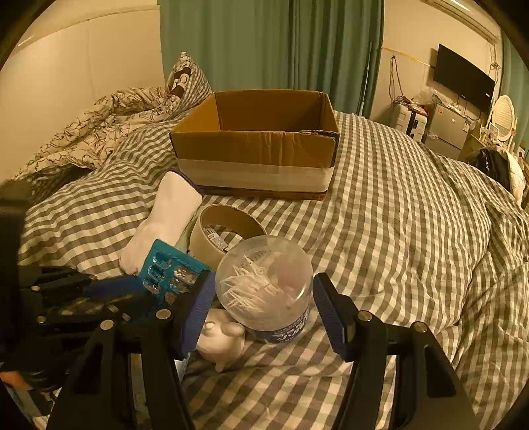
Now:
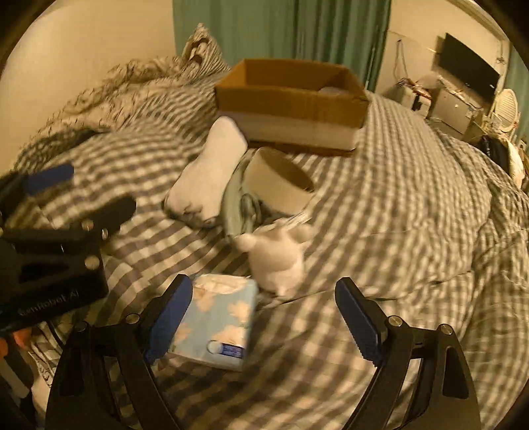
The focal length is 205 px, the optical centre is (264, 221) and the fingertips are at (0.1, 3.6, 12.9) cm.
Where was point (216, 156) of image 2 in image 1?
[162, 218]
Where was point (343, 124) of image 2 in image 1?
[308, 166]
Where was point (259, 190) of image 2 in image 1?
[201, 257]
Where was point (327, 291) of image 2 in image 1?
[264, 367]
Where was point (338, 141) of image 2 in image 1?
[306, 184]
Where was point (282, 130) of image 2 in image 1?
[242, 177]
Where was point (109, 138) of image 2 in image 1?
[77, 189]
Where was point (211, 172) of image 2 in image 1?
[157, 235]
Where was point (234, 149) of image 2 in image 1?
[182, 208]
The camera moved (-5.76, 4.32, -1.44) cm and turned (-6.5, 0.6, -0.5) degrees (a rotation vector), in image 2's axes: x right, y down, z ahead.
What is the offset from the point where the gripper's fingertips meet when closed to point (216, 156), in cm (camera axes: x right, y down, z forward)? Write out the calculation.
Match in image 1: (162, 218)
Lens distortion: too large to triangulate
Depth ≈ 21.1 cm
Right of the camera ≈ -5.2 cm
Down from the camera ≈ -7.2 cm
Offset = (right, down, depth) - fingertips = (-5.2, -7.2, 21.1) - (0.1, 3.6, 12.9) = (-5.3, -10.8, 8.2) cm
Between the fingers? no
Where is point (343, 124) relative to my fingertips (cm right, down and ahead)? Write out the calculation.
Match in image 1: (308, 166)
Lens distortion: too large to triangulate
Depth ≈ 25.1 cm
Right of the camera ≈ 11.1 cm
Down from the camera ≈ -13.8 cm
Offset = (right, down, depth) - fingertips = (11.1, -13.8, 25.1) - (0.1, 3.6, 12.9) = (11.0, -17.4, 12.2) cm
Between the fingers? no
